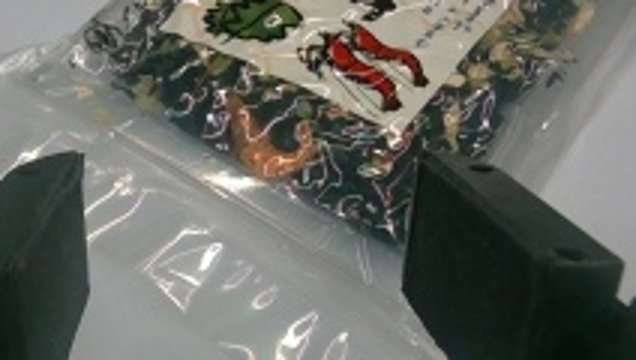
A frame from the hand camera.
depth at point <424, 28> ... 23.3 centimeters.
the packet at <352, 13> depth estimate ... 23.7 centimeters.
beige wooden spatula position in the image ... Beige wooden spatula not visible.
